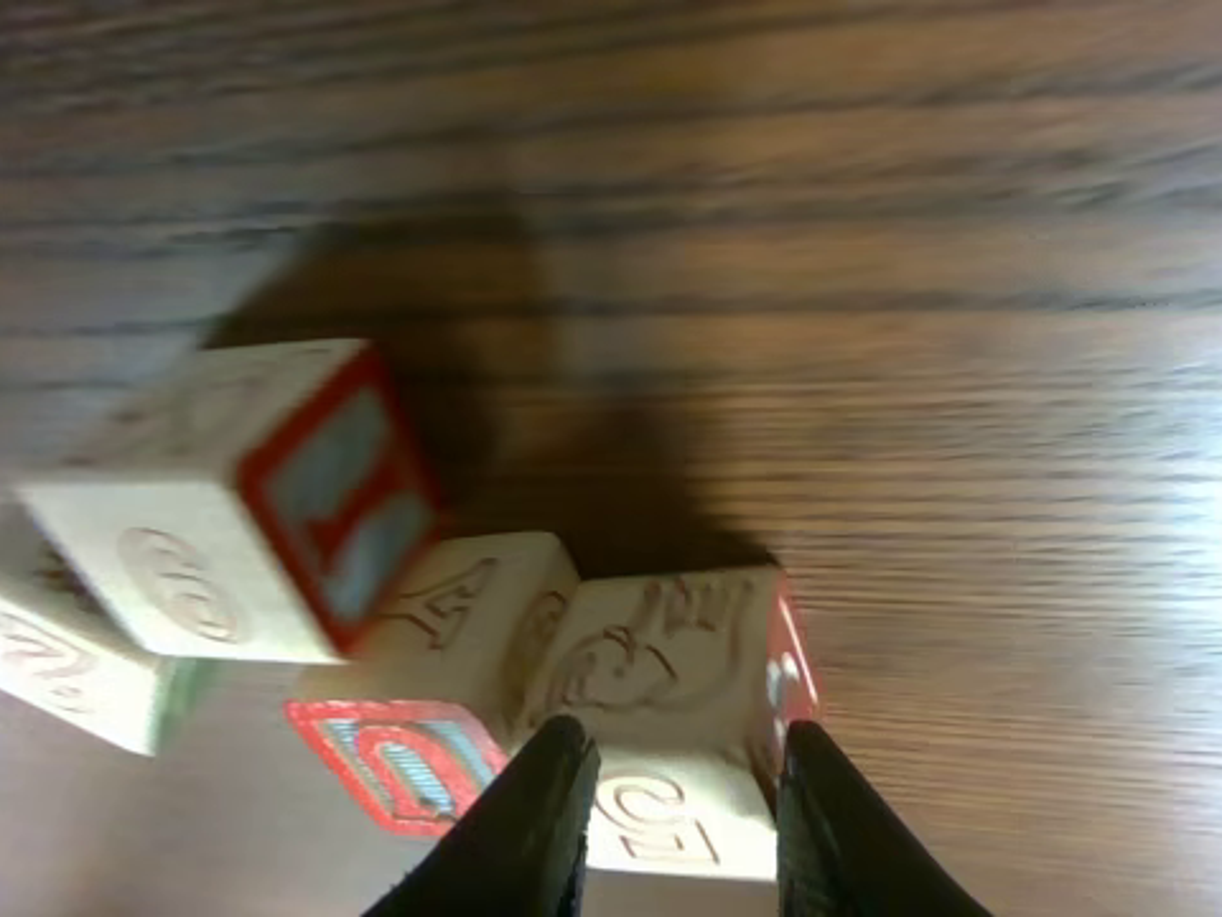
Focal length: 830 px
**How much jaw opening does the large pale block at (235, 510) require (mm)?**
~42 mm

